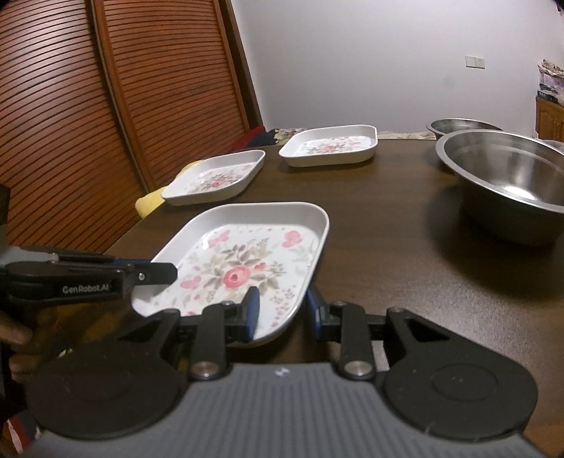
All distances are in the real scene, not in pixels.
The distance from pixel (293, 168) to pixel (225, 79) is 1.05 m.
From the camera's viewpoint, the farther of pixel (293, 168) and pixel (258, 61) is pixel (258, 61).
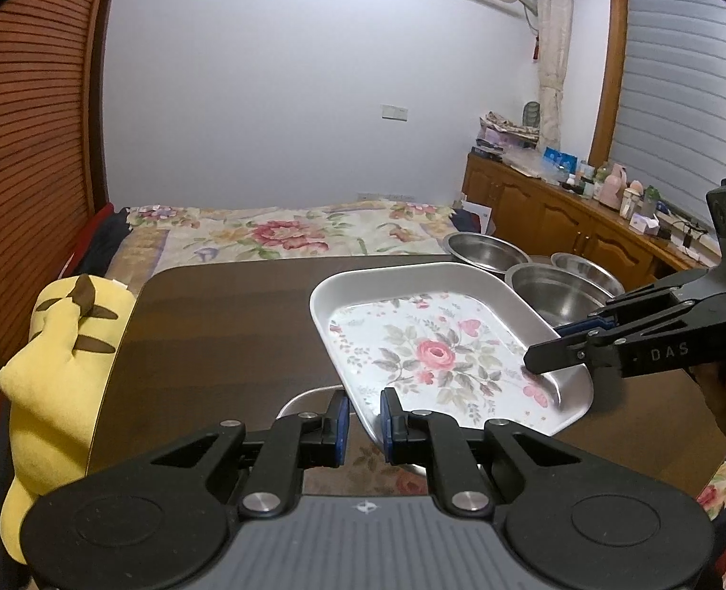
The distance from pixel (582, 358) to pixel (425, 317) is 0.11 m.
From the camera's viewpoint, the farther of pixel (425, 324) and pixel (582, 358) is pixel (425, 324).
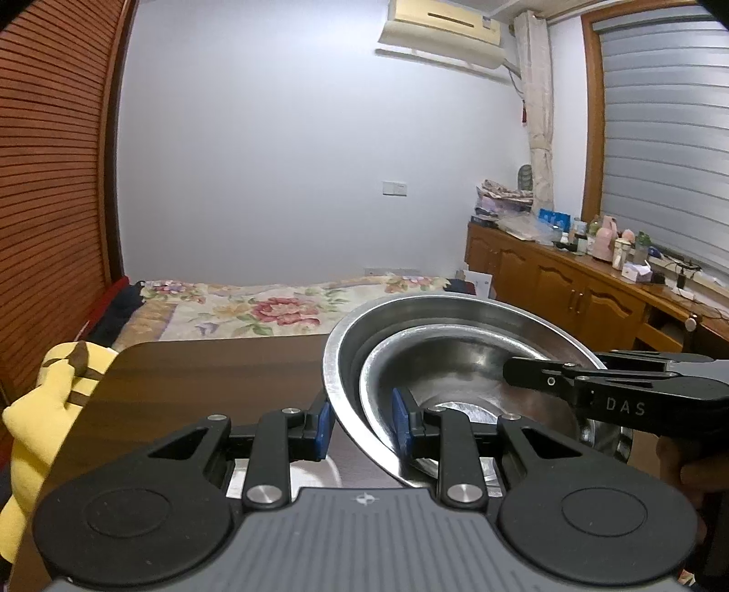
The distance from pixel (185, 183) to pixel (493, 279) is 2.11 m.
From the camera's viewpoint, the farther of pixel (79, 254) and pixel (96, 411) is pixel (79, 254).
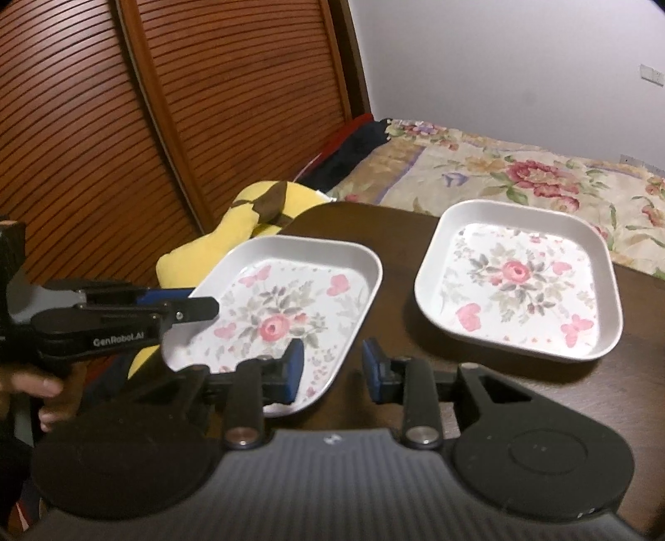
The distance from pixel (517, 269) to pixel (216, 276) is 0.25 m.
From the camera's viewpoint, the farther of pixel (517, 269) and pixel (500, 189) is pixel (500, 189).
